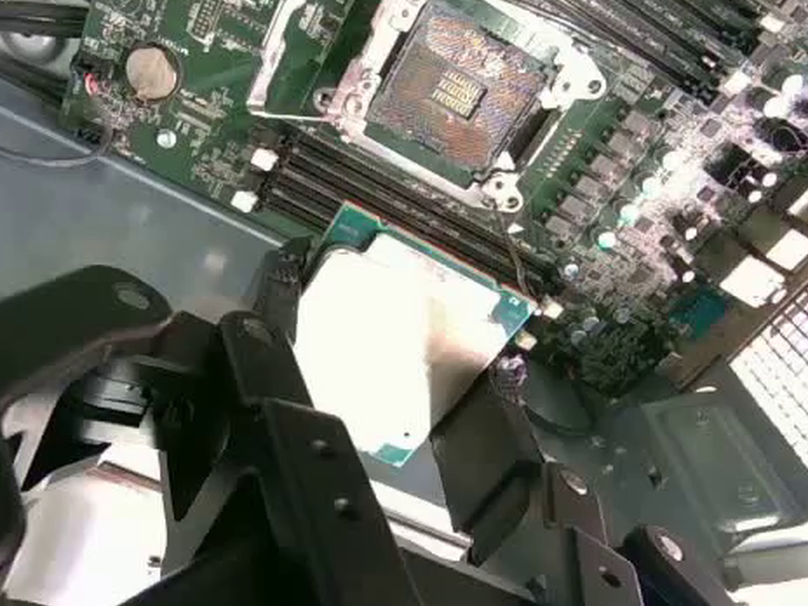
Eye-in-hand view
The coin battery — how wide is it in reality, in mm? Digits only.
20

Tell me how far into the scene the cpu sits, measured from the camera. Use mm. Digits only.
143

Distance of the cpu at pixel (413, 319) relative to the coin battery at pixel (147, 70), in mm? Digits only.
193

